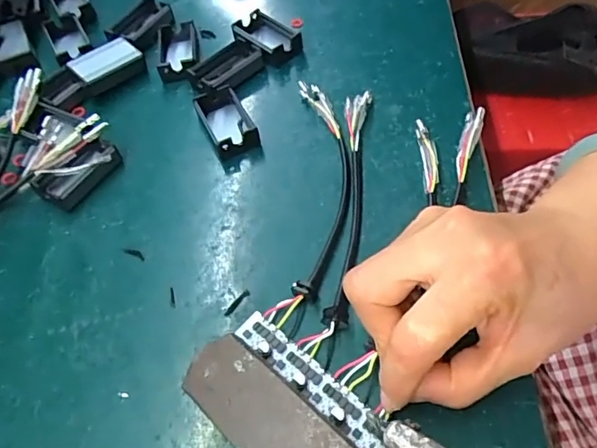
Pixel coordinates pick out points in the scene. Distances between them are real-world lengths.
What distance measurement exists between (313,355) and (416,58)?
0.243 meters

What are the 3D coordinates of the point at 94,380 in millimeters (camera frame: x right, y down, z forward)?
(-105, 80, 259)

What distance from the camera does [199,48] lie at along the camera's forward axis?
0.424 meters

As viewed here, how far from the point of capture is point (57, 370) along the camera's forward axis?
264mm

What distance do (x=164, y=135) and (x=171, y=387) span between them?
18.7 centimetres

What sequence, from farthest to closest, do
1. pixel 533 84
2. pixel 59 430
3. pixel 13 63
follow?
pixel 533 84, pixel 13 63, pixel 59 430

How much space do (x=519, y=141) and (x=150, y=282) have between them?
20.46 inches

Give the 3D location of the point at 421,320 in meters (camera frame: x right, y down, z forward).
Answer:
(0.047, 0.037, 0.194)

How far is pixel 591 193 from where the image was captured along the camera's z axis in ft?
0.795

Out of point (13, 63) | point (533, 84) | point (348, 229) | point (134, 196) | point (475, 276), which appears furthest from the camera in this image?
point (533, 84)

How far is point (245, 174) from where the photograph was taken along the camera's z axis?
331 mm

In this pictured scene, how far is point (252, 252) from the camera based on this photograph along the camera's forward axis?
0.296 meters

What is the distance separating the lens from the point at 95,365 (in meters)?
0.264

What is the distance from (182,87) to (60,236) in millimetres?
146

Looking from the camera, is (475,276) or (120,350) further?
(120,350)

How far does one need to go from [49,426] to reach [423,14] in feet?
1.269

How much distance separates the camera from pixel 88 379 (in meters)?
0.260

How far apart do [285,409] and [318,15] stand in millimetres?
321

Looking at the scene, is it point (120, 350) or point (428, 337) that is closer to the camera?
point (428, 337)

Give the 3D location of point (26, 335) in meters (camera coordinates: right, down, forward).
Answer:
(-0.149, 0.061, 0.277)

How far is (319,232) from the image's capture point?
299 mm

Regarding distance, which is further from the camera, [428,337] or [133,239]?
[133,239]

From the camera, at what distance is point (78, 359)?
0.876ft
